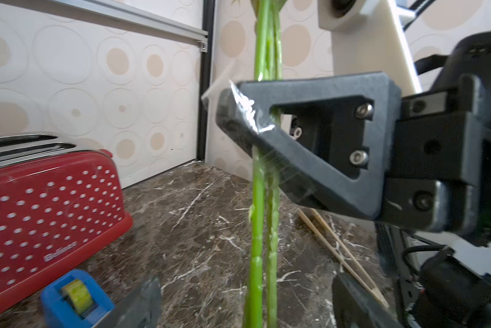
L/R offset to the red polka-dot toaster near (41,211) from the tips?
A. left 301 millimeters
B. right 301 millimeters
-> A.
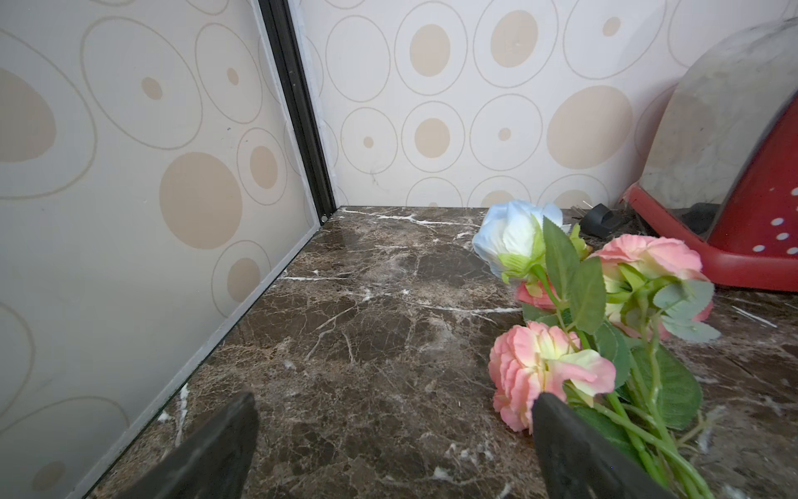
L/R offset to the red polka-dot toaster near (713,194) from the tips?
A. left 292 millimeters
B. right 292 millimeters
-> B.
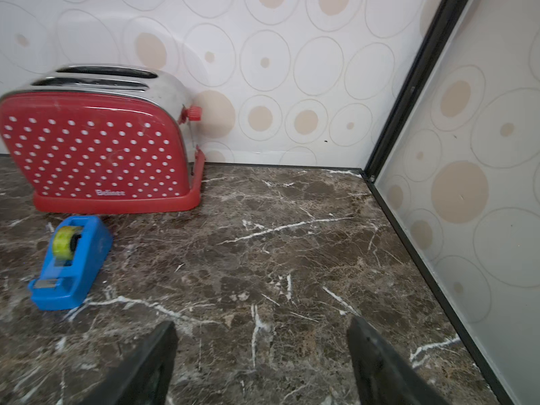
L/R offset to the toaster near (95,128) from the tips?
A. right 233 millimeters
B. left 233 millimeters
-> B.
